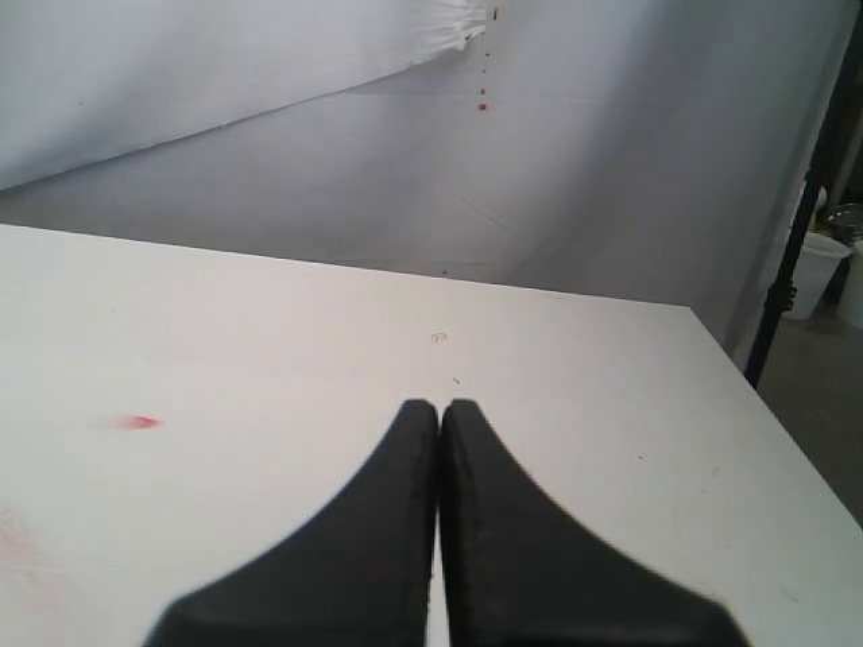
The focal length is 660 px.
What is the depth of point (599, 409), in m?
0.527
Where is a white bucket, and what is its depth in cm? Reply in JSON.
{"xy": [823, 252], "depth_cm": 248.1}
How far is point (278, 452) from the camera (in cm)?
42.9
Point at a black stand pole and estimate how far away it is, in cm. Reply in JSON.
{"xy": [780, 295], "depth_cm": 98.9}
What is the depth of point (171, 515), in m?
0.371
